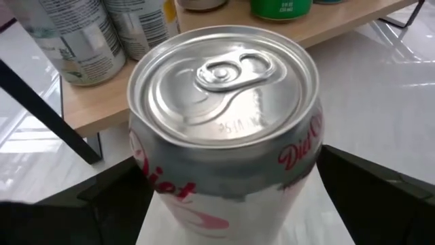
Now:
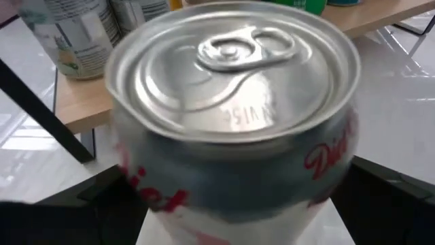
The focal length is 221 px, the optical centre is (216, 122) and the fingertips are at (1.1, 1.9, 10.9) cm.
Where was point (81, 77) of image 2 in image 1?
[84, 84]
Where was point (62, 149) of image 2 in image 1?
[72, 151]
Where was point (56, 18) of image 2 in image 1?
[61, 32]
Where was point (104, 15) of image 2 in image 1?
[104, 26]
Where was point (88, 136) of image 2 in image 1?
[94, 138]
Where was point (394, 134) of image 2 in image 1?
[383, 121]
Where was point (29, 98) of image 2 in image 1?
[39, 105]
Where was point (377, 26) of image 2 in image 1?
[363, 22]
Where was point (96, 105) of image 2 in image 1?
[101, 111]
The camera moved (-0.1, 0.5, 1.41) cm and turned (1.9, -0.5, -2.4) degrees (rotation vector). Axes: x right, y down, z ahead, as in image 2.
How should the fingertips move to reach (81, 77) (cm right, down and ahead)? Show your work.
In image 1: (84, 84)
Lens distortion: small
With the camera's turn undone = (84, 84) rotated by (-1.9, 0.5, 2.4) degrees = (89, 86)
Shift in y = 86 - 77 = 9 px, too small to triangulate
Depth ≈ 17.3 cm
Right of the camera ≈ -10.8 cm
Down from the camera ≈ -3.6 cm
From the fingertips = (right, down, depth) - fingertips = (-10.8, -3.6, 17.3) - (1.1, 1.9, 10.9) = (-11.9, -5.5, 6.4) cm
Would the fingertips close on that exact spot? no
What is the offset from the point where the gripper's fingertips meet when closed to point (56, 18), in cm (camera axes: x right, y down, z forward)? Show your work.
In image 1: (61, 32)
Lens distortion: small
With the camera's turn undone = (61, 32) rotated by (-1.9, 0.5, 2.4) degrees = (70, 35)
Shift in y = 35 - 18 = 17 px
Pixels from centre = 35 - 122 = -87 px
Depth = (focal length * move down - pixels from centre * move ahead) / shift = (221 * 0.5 - (-87) * 1.41) / 17 = (110.5 - (-122.67)) / 17 = 233.17 / 17 = 13.7 cm
Right of the camera ≈ -10.1 cm
Down from the camera ≈ -6.6 cm
From the fingertips = (right, down, depth) - fingertips = (-10.1, -6.6, 13.7) - (1.1, 1.9, 10.9) = (-11.2, -8.5, 2.8) cm
Would the fingertips close on that exact spot? no
